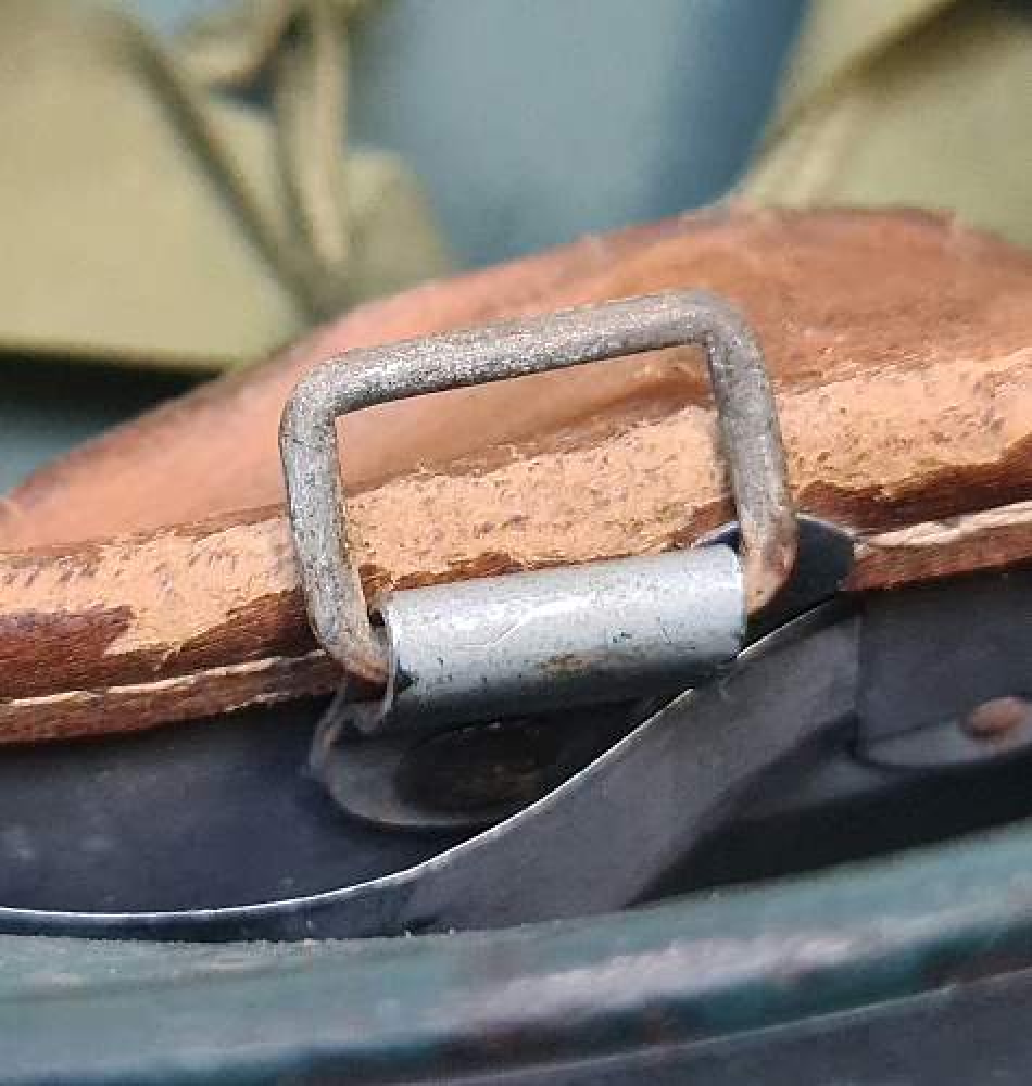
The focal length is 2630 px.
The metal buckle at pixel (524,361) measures 2.3cm across.
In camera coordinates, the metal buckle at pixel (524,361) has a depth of 12.3cm.
